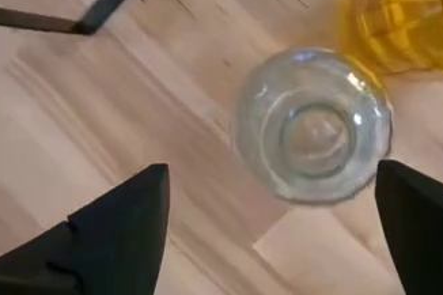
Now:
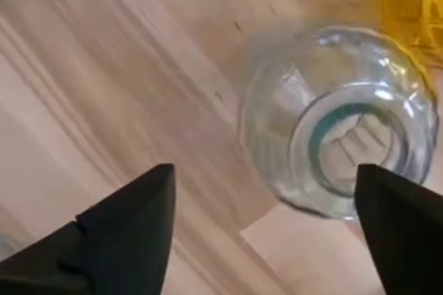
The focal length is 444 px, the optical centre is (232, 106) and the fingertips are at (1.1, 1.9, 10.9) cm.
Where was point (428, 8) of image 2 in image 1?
[365, 25]
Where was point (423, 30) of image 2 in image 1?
[366, 44]
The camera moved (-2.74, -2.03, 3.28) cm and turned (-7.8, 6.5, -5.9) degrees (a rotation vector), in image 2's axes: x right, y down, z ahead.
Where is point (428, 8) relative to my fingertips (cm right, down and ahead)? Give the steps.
In image 1: (365, 25)
Lens distortion: small
Without the rotation = (365, 25) rotated by (7.8, -6.5, 5.9) degrees = (326, -24)
Parallax in x = 326 − 428 = -102 px
Pixels from centre = 326 − 232 = 94 px
Depth = (focal length × move right − pixels from centre × move ahead) ÷ parallax = (444 × (-2.74) − 94 × 3.28) ÷ (-102) = (-1216.56 − 308.32) ÷ (-102) = -1524.88 ÷ (-102) = 14.9 cm
Right of the camera = (x − centre x) × depth ÷ focal length = (428 − 232) × 14.9 ÷ 444 = 6.6 cm
Down from the camera = (y − centre y) × depth ÷ focal length = (8 − 106) × 14.9 ÷ 444 = -3.3 cm
Offset = (right, down, depth) − fingertips = (6.6, -3.3, 14.9) − (1.1, 1.9, 10.9) = (5.5, -5.2, 4.0) cm
Between the fingers? no
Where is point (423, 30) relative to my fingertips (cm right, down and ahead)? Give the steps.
In image 1: (366, 44)
Lens distortion: small
Without the rotation = (366, 44) rotated by (7.8, -6.5, 5.9) degrees = (324, -5)
Parallax in x = 324 − 423 = -99 px
Pixels from centre = 324 − 232 = 92 px
Depth = (focal length × move right − pixels from centre × move ahead) ÷ parallax = (444 × (-2.74) − 92 × 3.28) ÷ (-99) = (-1216.56 − 301.76) ÷ (-99) = -1518.32 ÷ (-99) = 15.3 cm
Right of the camera = (x − centre x) × depth ÷ focal length = (423 − 232) × 15.3 ÷ 444 = 6.6 cm
Down from the camera = (y − centre y) × depth ÷ focal length = (30 − 106) × 15.3 ÷ 444 = -2.6 cm
Offset = (right, down, depth) − fingertips = (6.6, -2.6, 15.3) − (1.1, 1.9, 10.9) = (5.5, -4.5, 4.4) cm
Between the fingers? no
